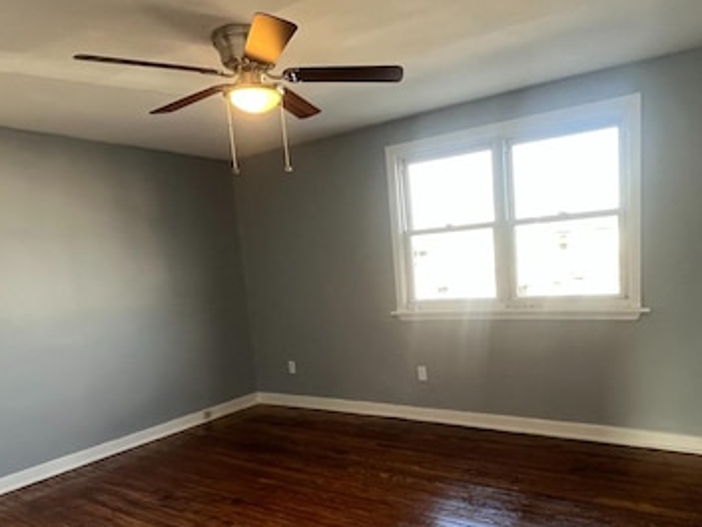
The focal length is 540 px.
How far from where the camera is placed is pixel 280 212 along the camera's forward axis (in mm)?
5187

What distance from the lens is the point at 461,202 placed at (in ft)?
13.4

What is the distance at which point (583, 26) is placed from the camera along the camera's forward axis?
2.70m

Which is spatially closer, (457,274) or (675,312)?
(675,312)

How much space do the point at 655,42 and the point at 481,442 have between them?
271cm

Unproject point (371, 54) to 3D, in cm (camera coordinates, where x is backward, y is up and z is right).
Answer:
(-304, 109, 14)

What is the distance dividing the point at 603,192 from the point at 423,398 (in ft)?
6.94

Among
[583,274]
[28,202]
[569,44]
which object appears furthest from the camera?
[28,202]

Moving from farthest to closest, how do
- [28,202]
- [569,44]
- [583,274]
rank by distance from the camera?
[28,202] > [583,274] > [569,44]

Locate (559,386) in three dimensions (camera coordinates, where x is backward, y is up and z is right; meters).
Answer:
(-3.56, -0.87, 1.49)

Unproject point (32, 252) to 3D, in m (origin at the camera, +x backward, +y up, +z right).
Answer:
(-4.11, 0.04, -2.16)

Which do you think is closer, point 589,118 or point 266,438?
point 589,118

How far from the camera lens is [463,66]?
127 inches

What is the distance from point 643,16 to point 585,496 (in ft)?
8.05

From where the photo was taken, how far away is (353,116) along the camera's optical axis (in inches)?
165

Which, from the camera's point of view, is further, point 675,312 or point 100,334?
point 100,334

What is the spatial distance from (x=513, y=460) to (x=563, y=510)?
29.0 inches

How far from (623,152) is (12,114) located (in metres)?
3.81

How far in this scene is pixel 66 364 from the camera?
13.8ft

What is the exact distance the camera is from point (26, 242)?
13.4ft

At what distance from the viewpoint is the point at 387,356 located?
14.9 ft

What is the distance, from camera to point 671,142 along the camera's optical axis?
3.10m

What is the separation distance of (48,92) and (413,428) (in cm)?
322
